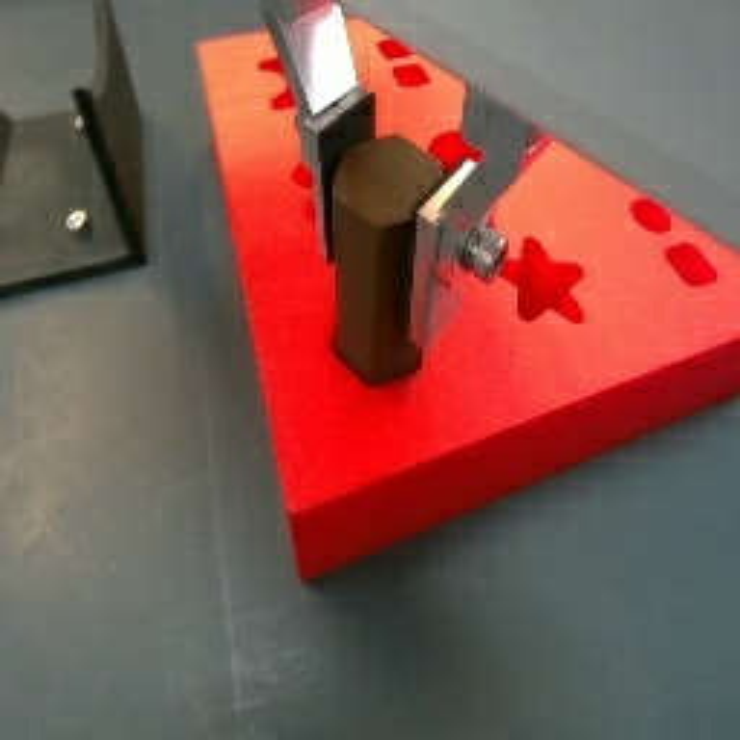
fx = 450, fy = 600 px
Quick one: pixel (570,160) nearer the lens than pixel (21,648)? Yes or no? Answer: no
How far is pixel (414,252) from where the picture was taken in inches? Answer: 4.5 inches
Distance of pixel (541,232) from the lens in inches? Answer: 7.5 inches
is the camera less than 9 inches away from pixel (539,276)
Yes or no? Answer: yes
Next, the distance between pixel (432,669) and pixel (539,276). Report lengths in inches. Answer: 4.9 inches
